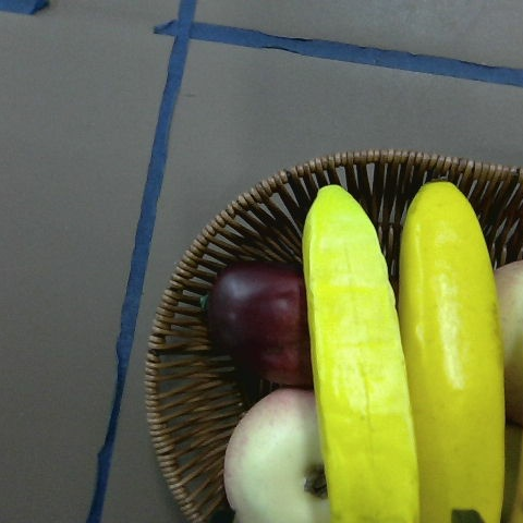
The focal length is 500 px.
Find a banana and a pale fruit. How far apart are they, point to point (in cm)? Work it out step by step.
Banana: at (362, 392), depth ~ 17.4 cm
Pale fruit: at (275, 479), depth ~ 21.2 cm
Offset across the image ~ 5.7 cm
Depth offset = 21.2 - 17.4 = 3.8 cm
Distance = sqrt(offset across the image**2 + depth offset**2) = sqrt(5.7**2 + 3.8**2) = 6.9 cm
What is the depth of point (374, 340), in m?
0.179
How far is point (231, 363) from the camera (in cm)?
28.1
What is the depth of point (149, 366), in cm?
25.1
